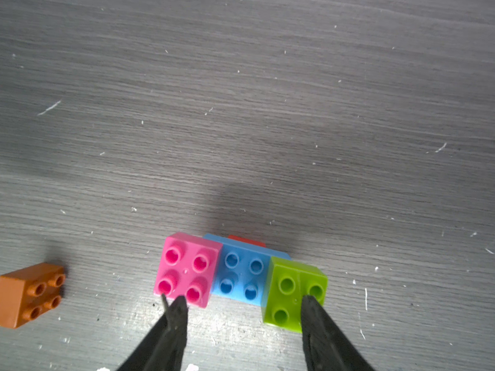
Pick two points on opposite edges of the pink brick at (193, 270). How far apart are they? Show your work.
Physical size ≈ 3.1 cm
Edges: (160, 262), (214, 275)
Size in pixels = √((214 - 160)² + (275 - 262)²) = 56 px
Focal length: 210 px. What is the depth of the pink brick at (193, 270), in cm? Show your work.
Distance from the camera = focal length × physical size / size in pixels = 210 × 3.1 / 56 = 11.6 cm
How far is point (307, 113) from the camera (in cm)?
17.7
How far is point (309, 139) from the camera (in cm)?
17.6
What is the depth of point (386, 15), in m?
0.179
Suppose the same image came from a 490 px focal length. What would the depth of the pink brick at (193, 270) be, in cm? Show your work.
Distance from the camera = focal length × physical size / size in pixels = 490 × 3.1 / 56 = 27.1 cm
